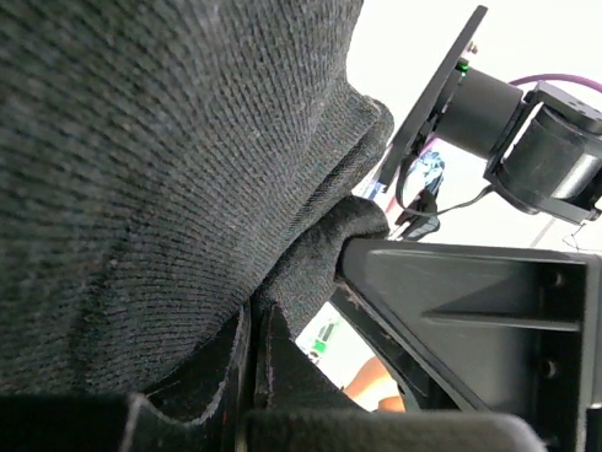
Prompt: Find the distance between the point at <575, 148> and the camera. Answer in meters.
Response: roughly 0.361 m

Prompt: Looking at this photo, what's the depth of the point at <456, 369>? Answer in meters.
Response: roughly 0.158 m

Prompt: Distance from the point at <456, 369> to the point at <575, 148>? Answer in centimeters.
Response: roughly 27.2 cm

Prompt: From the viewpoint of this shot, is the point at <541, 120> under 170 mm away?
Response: no

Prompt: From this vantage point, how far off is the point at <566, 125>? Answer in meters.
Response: roughly 0.364 m

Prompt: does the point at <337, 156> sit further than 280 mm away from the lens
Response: no

